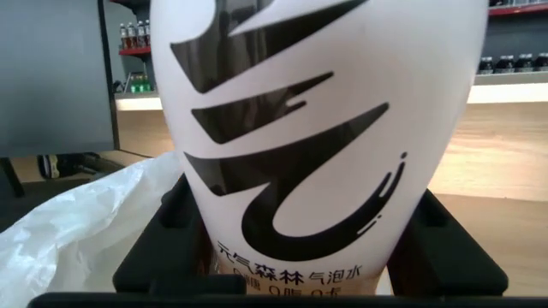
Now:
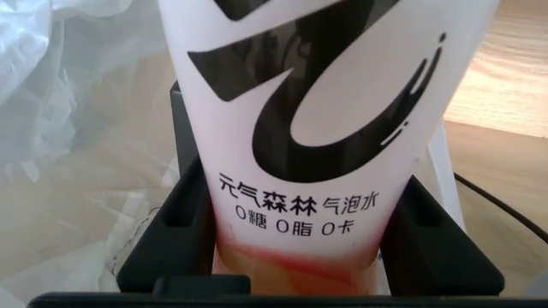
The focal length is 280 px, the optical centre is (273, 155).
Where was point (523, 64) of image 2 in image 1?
[461, 144]
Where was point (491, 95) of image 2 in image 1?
[444, 171]
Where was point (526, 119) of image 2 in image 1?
[481, 188]
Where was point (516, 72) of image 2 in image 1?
[458, 151]
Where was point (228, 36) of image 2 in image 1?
moved
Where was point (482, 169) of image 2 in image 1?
hidden
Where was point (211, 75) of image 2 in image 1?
on the gripper
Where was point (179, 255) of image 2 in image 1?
on the gripper
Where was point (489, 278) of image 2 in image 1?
on the gripper
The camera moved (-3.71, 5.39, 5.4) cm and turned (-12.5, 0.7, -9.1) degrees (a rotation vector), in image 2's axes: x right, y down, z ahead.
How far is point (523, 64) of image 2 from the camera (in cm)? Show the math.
Same point in image 1: (461, 144)
Lens distortion: small
Corrected for the turn = (461, 144) rotated by (12.5, -0.7, 9.1) degrees = (464, 112)
Parallax in x = 464 − 523 = -59 px
Pixels from centre = 464 − 273 = 191 px
Depth = (focal length × move right − pixels from centre × move ahead) / parallax = (280 × (-3.71) − 191 × 5.4) / (-59) = (-1038.8 − 1031.4) / (-59) = -2070.2 / (-59) = 35.1 cm
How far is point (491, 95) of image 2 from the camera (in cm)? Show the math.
Same point in image 1: (444, 171)
Lens distortion: small
Corrected for the turn = (444, 171) rotated by (12.5, -0.7, 9.1) degrees = (440, 137)
Parallax in x = 440 − 491 = -51 px
Pixels from centre = 440 − 273 = 167 px
Depth = (focal length × move right − pixels from centre × move ahead) / parallax = (280 × (-3.71) − 167 × 5.4) / (-51) = (-1038.8 − 901.8) / (-51) = -1940.6 / (-51) = 38.1 cm
